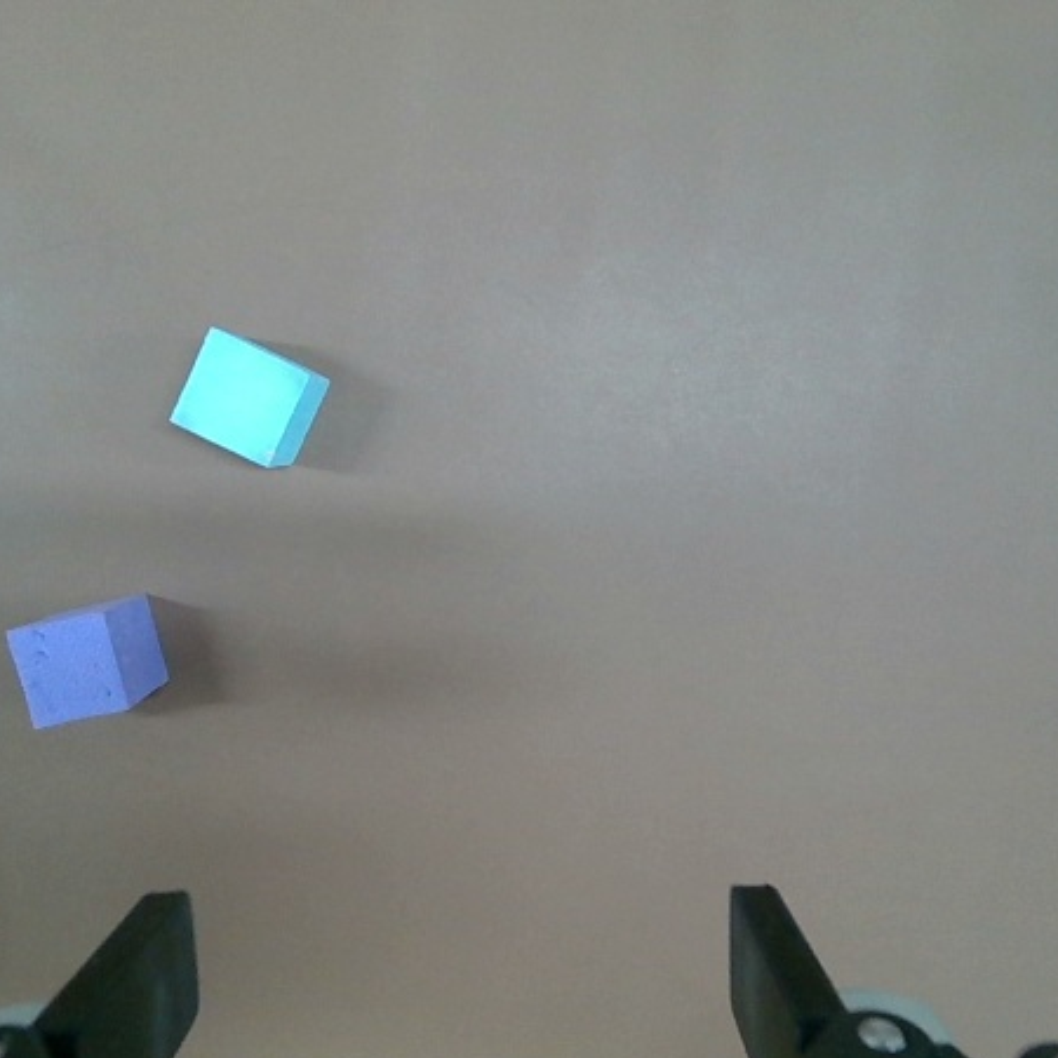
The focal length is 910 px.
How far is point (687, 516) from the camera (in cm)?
57.8
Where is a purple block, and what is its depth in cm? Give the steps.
Location: (88, 659)
Edge pixels: (75, 609), (102, 714)
Apparent span = sqrt((102 - 75)**2 + (714 - 609)**2) = 108 px
True span ~ 6.3 cm
Distance = focal length * true span / apparent span = 910 * 6.3 / 108 = 53.1 cm
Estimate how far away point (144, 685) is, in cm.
55.3
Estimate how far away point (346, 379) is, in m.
0.565
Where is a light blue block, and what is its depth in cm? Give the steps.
Location: (250, 400)
Edge pixels: (191, 374), (308, 428)
Apparent span = sqrt((308 - 191)**2 + (428 - 374)**2) = 129 px
True span ~ 7.2 cm
Distance = focal length * true span / apparent span = 910 * 7.2 / 129 = 50.8 cm
